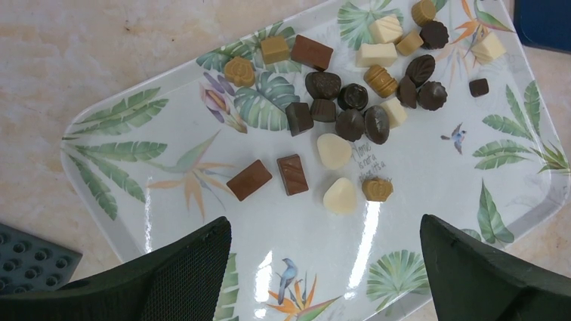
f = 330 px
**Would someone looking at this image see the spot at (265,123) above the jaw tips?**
yes

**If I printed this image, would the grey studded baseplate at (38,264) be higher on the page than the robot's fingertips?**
no

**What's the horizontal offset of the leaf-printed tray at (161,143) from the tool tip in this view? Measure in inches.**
left by 5.7

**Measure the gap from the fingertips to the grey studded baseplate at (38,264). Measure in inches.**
10.5

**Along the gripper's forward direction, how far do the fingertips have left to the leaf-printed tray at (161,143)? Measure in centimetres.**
12.9

